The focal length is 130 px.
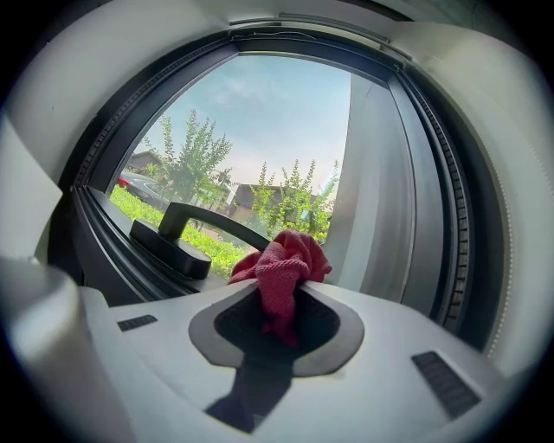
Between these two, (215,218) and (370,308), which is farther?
(215,218)

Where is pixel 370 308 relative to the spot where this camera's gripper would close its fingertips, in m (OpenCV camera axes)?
(0.055, -0.005, -0.054)

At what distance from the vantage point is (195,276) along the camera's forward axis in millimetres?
104

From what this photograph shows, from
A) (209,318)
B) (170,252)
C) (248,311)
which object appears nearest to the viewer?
(209,318)

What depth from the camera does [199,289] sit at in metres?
0.092

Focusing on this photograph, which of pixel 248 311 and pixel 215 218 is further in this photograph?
pixel 215 218

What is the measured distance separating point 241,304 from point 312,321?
1.88 inches

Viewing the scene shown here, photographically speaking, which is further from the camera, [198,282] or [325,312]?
[198,282]

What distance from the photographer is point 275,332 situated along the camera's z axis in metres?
0.081

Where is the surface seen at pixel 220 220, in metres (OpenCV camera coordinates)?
(-0.056, 0.003, 0.117)

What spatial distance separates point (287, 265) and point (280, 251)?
18mm

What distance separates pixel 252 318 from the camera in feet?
0.248

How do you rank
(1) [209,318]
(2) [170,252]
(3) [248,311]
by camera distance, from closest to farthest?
(1) [209,318] < (3) [248,311] < (2) [170,252]

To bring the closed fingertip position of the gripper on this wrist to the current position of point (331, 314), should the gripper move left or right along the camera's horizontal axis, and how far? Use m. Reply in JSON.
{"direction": "right", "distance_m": 0.035}

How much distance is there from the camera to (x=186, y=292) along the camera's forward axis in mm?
81

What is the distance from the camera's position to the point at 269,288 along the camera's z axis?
82 mm

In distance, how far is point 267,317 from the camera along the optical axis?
82mm

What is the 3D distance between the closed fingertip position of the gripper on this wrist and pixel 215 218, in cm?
7.7

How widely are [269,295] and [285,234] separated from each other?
54mm

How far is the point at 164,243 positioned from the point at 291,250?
0.411ft

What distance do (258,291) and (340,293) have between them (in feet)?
0.181

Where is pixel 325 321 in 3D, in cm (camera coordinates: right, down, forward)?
(2.6, 6.1, 6.2)

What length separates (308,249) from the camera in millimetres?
120

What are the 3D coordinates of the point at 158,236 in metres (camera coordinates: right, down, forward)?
(-0.124, 0.020, 0.105)

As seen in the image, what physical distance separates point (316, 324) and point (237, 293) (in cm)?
5.5

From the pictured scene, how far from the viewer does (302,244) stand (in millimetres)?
117
